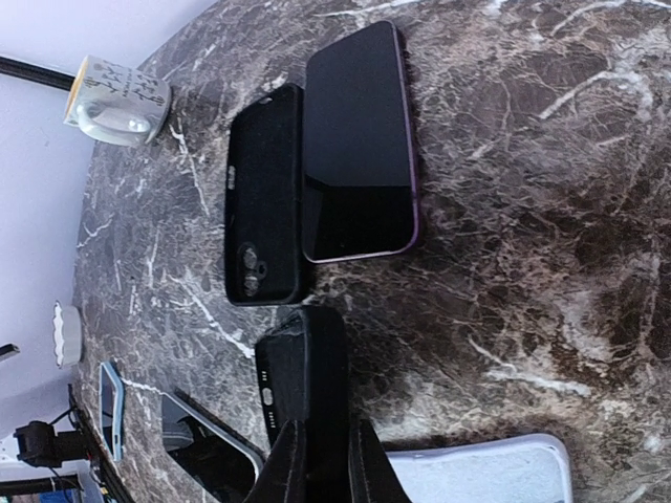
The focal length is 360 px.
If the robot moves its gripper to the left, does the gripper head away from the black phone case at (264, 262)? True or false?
False
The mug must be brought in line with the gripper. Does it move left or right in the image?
Right
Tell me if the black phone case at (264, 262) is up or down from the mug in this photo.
Down
